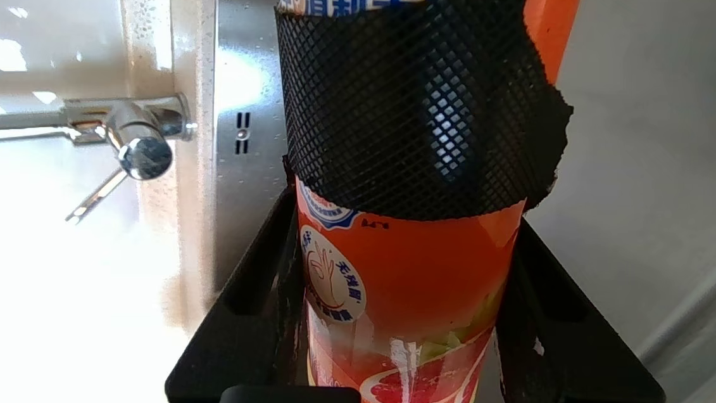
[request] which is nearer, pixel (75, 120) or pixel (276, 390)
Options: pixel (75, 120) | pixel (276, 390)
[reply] pixel (276, 390)
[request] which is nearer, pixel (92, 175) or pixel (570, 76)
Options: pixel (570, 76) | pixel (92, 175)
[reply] pixel (570, 76)
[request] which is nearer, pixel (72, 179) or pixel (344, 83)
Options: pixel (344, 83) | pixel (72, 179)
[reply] pixel (344, 83)
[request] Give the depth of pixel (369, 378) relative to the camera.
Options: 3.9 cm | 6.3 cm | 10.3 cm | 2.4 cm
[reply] 10.3 cm
